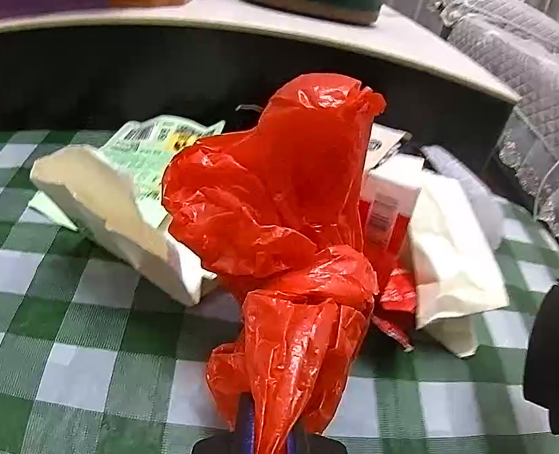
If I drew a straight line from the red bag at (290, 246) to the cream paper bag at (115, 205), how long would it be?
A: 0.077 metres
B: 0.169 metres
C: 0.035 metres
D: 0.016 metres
A
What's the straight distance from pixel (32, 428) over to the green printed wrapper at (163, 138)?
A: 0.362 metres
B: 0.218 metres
B
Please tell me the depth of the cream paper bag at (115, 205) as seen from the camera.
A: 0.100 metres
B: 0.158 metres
B
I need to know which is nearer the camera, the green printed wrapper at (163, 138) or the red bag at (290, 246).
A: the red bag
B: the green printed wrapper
A
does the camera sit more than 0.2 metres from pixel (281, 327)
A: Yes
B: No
B
